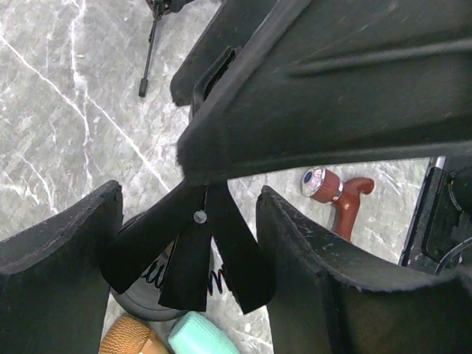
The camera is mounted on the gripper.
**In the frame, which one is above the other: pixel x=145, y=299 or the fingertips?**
The fingertips.

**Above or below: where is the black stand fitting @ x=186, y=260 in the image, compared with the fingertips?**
Below.

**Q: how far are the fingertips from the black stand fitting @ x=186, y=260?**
Approximately 0.028 m.

